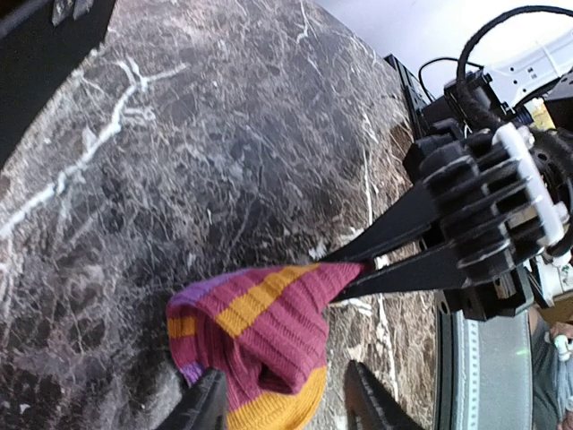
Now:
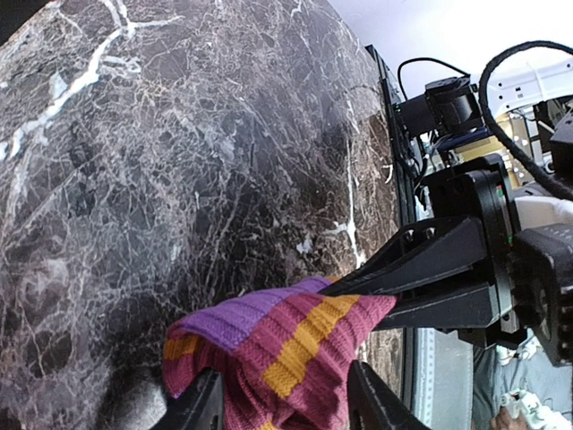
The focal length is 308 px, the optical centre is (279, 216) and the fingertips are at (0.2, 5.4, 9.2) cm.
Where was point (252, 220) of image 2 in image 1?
[262, 231]
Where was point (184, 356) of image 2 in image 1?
[188, 337]
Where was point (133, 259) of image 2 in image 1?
[156, 265]
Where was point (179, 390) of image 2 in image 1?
[184, 365]
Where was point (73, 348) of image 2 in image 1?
[106, 331]
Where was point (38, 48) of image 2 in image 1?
[71, 110]
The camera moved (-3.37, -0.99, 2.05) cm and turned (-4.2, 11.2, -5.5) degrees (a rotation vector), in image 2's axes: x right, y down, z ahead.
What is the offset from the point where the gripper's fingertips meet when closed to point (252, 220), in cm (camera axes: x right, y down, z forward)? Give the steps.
Match in image 1: (262, 231)
Lens distortion: small
With the camera's turn undone = (262, 231) rotated by (4.2, -11.2, 5.5) degrees = (200, 204)
Disparity in x = 200 − 252 = -52 px
Pixels from centre = 200 − 279 = -79 px
Depth = (focal length × move right − pixels from centre × move ahead) / disparity = (308 × (-3.37) − (-79) × 2.05) / (-52) = (-1037.96 − (-161.95)) / (-52) = -876.01 / (-52) = 16.8 cm
Right of the camera = (x − centre x) × depth / focal length = (252 − 279) × 16.8 / 308 = -1.5 cm
Down from the camera = (y − centre y) × depth / focal length = (220 − 216) × 16.8 / 308 = 0.2 cm
Offset = (right, down, depth) − fingertips = (-1.5, 0.2, 16.8) − (0.2, 5.4, 9.2) = (-1.7, -5.2, 7.6) cm
Between the fingers? no
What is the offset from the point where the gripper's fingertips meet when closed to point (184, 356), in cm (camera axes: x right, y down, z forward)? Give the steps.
Match in image 1: (188, 337)
Lens distortion: large, but it has little effect on this depth
With the camera's turn undone = (188, 337) rotated by (4.2, -11.2, 5.5) degrees = (110, 308)
Disparity in x = 110 − 184 = -74 px
Pixels from centre = 110 − 279 = -169 px
Depth = (focal length × move right − pixels from centre × move ahead) / disparity = (308 × (-3.37) − (-169) × 2.05) / (-74) = (-1037.96 − (-346.45)) / (-74) = -691.51 / (-74) = 9.3 cm
Right of the camera ≈ -3.2 cm
Down from the camera ≈ 4.8 cm
Offset = (right, down, depth) − fingertips = (-3.2, 4.8, 9.3) − (0.2, 5.4, 9.2) = (-3.4, -0.6, 0.1) cm
Between the fingers? maybe
